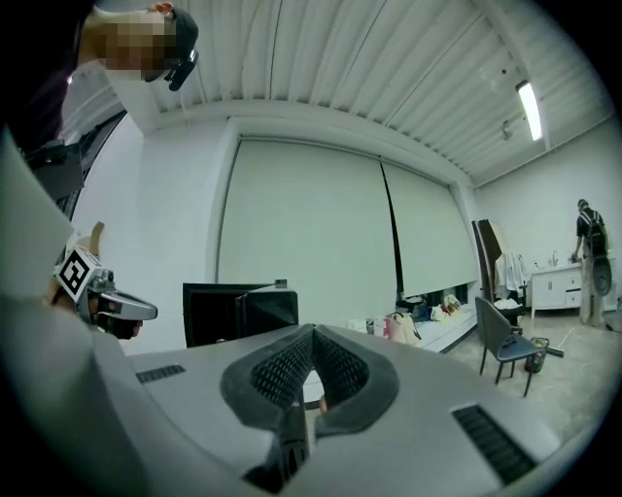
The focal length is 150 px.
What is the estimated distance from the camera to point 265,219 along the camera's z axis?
123.1cm

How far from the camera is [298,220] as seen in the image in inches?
51.58

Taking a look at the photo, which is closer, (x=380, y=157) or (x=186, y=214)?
(x=186, y=214)

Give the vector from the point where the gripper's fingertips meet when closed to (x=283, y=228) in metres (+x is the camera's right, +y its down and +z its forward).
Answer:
(-0.266, -0.257, 1.155)

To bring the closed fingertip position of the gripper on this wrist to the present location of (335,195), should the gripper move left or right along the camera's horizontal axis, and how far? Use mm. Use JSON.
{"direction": "right", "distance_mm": 229}

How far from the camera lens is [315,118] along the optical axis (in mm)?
1299

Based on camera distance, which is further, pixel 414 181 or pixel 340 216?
pixel 414 181

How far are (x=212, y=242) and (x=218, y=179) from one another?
0.524 metres

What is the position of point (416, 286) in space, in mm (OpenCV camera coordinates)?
(1204, 415, 1509)

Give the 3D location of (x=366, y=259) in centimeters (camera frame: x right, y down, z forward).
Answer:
(52.9, 8.0, 143.2)

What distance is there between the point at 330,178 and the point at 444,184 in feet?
7.965

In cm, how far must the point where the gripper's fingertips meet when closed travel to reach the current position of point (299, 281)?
114.3

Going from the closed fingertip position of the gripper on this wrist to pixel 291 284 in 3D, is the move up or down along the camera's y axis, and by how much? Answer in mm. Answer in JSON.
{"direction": "down", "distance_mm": 224}

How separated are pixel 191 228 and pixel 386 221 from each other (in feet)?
6.147

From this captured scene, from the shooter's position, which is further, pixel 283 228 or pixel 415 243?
pixel 415 243

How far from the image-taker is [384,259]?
58.73 inches

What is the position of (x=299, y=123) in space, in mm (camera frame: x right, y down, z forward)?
(-156, -1371, 1271)

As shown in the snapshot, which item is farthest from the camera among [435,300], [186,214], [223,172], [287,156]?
[435,300]

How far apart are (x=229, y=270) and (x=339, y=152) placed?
175.9 cm

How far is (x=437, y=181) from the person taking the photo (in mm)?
2044

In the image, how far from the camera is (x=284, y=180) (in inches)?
52.72

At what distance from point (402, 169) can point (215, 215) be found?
2.447 meters

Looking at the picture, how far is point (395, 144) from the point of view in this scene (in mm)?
1575

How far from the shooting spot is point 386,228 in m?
1.566

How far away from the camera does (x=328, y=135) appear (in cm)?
143.3

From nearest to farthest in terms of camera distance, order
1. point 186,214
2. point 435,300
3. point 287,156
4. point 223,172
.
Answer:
point 186,214 < point 223,172 < point 287,156 < point 435,300

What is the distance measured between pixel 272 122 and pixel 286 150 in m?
0.345
